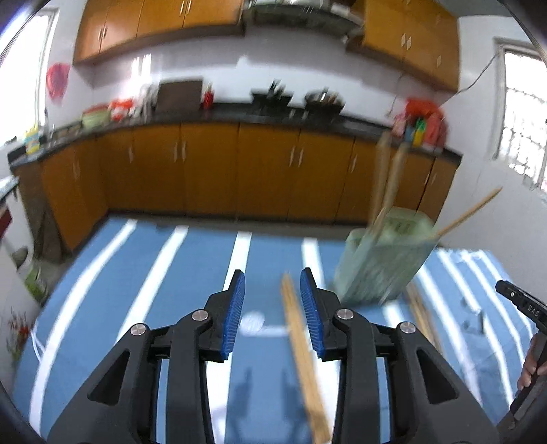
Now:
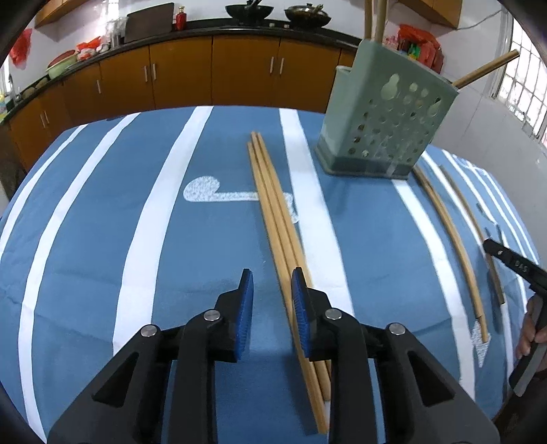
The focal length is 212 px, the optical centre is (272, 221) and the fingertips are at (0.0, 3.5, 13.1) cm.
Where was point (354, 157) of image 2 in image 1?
[355, 296]
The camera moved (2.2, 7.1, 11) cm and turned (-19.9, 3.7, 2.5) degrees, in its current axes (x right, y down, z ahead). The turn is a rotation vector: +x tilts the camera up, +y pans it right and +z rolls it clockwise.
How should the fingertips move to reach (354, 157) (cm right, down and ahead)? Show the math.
Match in image 1: (355, 296)
Lens distortion: too large to triangulate
Depth ≈ 20.1 cm
Right of the camera ≈ 8.5 cm
Down from the camera ≈ -6.6 cm
Offset = (right, down, depth) − fingertips = (8.5, -6.6, 20.1) − (0.0, 3.5, 13.1) = (8.5, -10.1, 7.0) cm
Between the fingers? no
